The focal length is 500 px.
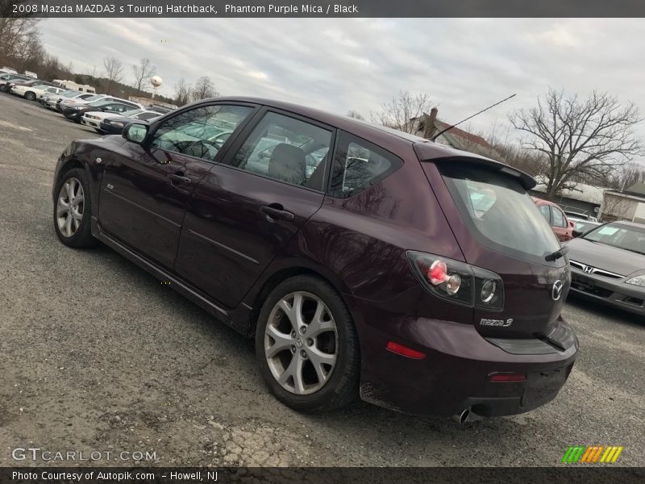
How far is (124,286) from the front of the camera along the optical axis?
13.6 ft

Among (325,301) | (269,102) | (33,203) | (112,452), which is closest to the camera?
(112,452)

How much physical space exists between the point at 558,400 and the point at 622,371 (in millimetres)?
1544

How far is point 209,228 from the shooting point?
3.33 m

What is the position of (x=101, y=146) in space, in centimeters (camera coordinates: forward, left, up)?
(452, 200, 87)

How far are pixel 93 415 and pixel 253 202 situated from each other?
1.46 m

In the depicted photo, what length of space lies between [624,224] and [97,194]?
848 centimetres

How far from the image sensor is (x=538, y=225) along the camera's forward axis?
3121 millimetres

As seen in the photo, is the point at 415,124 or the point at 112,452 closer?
the point at 112,452

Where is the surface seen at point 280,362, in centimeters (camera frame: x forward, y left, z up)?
(297, 25, -72)

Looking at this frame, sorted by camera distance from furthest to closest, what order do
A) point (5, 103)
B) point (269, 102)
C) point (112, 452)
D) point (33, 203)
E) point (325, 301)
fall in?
point (5, 103)
point (33, 203)
point (269, 102)
point (325, 301)
point (112, 452)

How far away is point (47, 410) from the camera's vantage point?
238 cm

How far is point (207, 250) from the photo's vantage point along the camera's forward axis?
11.0ft

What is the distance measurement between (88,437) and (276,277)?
1274 mm

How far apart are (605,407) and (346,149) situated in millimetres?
2946

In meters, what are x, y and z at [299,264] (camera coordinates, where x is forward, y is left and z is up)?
(2.83, 0.13, -0.13)

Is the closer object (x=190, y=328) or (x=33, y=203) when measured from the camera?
(x=190, y=328)

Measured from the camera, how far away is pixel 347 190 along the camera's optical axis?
2863 millimetres

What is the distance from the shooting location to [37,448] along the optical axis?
2123 millimetres

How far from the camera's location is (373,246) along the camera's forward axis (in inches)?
102

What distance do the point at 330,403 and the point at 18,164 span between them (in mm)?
8221

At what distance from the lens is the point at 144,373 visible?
2893 mm

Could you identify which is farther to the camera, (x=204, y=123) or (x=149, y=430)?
(x=204, y=123)
